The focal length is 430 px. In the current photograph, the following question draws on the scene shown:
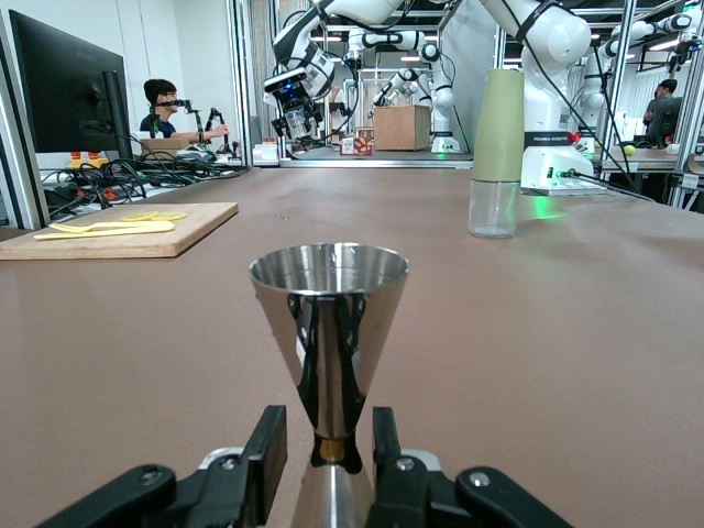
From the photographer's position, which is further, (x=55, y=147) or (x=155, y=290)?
(x=55, y=147)

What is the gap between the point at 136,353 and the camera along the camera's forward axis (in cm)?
31.1

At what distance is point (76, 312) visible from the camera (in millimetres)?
382

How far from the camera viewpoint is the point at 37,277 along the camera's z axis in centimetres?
47.5

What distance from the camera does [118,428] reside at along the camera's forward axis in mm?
232

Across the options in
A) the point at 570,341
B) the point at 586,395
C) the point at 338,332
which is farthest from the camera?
the point at 570,341

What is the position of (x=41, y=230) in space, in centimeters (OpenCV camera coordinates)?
(-46.3, -5.6, 62.2)

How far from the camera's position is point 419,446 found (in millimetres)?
219

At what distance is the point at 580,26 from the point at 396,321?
0.832 metres

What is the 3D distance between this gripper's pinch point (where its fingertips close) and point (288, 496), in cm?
5.0

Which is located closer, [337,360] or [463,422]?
[337,360]

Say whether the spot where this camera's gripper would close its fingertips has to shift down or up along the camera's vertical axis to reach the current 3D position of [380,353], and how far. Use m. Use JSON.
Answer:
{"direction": "up", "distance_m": 0.037}

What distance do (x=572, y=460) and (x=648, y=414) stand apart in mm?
70

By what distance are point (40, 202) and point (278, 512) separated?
0.711 metres

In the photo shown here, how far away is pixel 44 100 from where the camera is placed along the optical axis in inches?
43.09

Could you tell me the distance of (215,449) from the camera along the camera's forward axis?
0.711 ft

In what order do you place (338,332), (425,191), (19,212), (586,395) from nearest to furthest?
(338,332), (586,395), (19,212), (425,191)

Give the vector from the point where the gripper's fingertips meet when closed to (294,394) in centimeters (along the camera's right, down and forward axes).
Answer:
(-2.8, 1.6, 9.9)

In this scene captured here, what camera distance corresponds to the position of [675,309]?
381 millimetres

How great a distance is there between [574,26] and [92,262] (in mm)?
958

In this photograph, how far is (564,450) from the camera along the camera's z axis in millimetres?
214

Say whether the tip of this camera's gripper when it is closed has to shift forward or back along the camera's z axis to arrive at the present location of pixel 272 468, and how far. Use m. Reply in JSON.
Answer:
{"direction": "back", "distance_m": 0.024}

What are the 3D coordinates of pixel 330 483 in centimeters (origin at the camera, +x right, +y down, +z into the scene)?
(-0.8, 7.0, 13.9)

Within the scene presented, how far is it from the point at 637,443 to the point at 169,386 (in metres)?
0.270

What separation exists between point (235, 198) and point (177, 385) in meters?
0.817

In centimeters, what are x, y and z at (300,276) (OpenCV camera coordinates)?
(-1.8, 0.3, 13.9)
